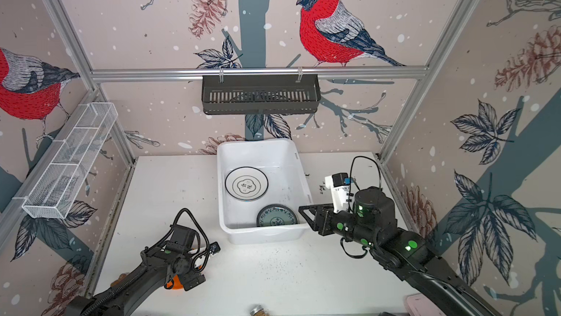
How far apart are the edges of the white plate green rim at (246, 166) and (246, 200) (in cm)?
16.1
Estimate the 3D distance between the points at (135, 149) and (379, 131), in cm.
111.1
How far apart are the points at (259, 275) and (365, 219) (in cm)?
47.5
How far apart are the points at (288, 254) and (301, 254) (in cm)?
4.8
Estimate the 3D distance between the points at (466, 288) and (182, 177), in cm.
99.8
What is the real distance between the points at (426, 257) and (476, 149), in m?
0.462
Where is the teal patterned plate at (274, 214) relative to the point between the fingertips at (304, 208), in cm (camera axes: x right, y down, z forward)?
-4.1, 5.7, 31.1
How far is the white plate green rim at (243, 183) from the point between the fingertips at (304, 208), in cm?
43.9
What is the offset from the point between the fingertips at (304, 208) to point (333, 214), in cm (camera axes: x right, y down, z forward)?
4.8, 0.4, -9.2
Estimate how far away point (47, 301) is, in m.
0.762
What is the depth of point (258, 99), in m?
1.065
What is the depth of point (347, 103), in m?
1.077
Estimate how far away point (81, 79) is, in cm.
93.2
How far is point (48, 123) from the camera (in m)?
0.780
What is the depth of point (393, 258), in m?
0.487
